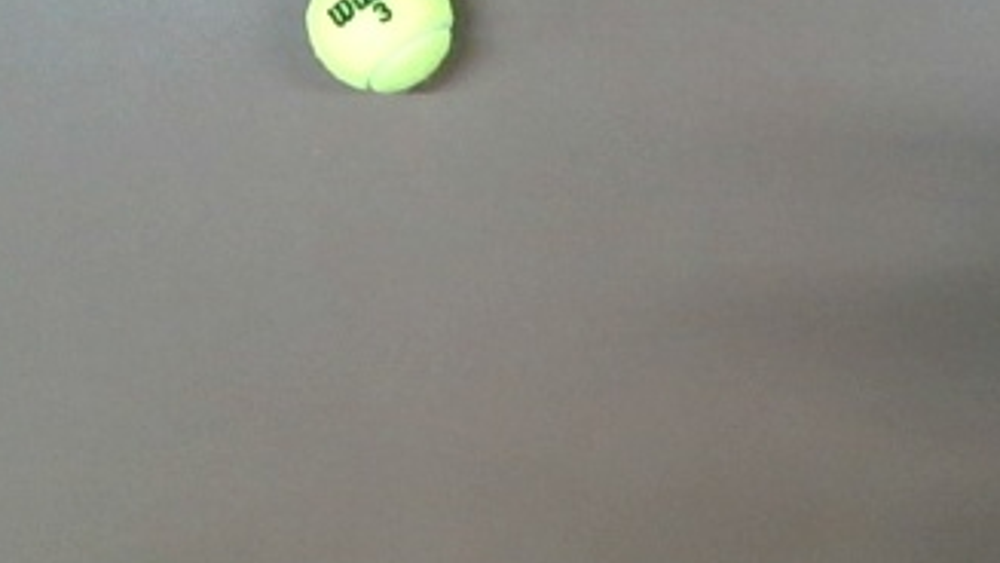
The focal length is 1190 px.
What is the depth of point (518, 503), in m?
0.650
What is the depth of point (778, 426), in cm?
64.3
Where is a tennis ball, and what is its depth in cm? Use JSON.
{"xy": [377, 13], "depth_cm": 54.5}
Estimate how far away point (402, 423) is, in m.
0.642
